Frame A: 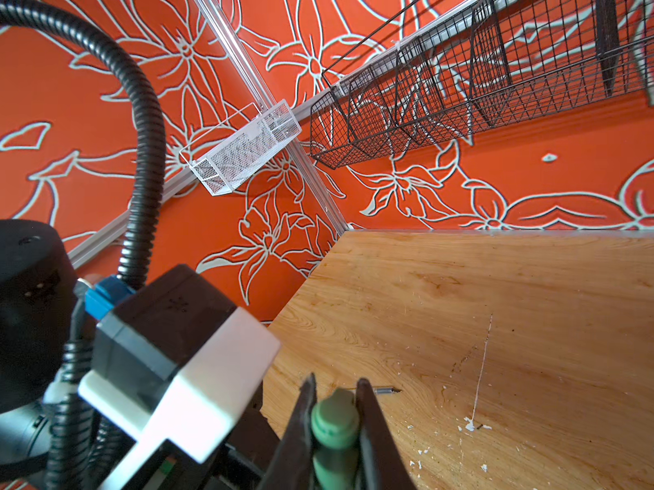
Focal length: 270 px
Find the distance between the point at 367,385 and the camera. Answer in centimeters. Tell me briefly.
Approximately 8.0 cm.
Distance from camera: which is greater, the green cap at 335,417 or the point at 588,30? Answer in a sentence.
The point at 588,30 is further away.
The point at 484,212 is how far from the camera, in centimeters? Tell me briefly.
About 60.1 cm from the camera.
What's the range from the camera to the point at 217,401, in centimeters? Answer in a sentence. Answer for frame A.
It's roughly 9.0 cm from the lens.
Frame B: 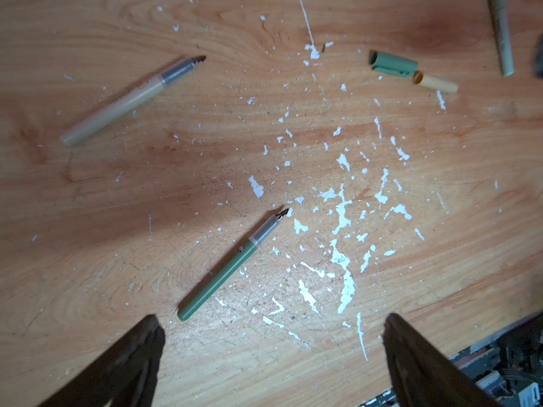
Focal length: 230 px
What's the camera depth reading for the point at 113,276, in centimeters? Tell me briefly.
About 17.5 cm from the camera.
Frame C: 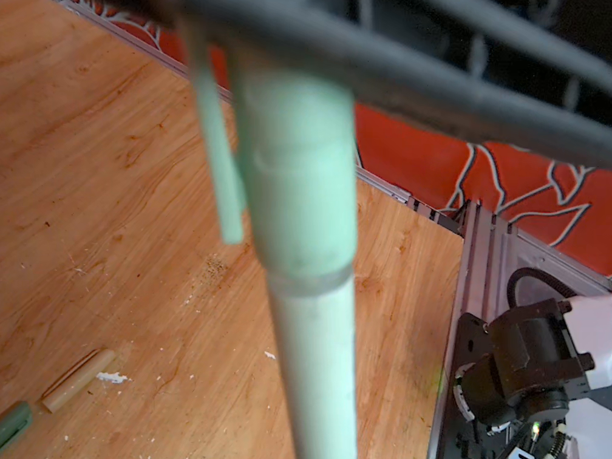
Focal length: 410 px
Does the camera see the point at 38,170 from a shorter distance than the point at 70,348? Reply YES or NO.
NO.
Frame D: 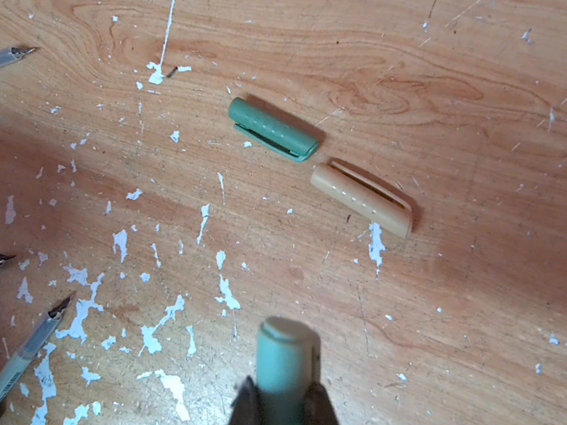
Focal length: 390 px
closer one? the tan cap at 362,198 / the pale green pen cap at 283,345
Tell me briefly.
The pale green pen cap, it seems.
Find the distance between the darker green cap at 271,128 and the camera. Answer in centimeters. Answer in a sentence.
I'd say 22.2 cm.
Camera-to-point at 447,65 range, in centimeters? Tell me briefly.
Roughly 21.1 cm.
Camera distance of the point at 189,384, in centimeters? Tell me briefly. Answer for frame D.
Somewhere near 23.2 cm.
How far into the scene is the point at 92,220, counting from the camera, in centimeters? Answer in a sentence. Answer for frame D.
I'd say 26.1 cm.
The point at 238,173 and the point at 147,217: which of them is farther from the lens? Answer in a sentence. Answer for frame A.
The point at 238,173 sits farther back.
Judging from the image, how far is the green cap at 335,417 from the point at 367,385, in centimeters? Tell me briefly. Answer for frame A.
Approximately 1.2 cm.
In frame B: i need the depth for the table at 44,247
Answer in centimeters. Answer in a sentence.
It's roughly 16.1 cm from the lens.
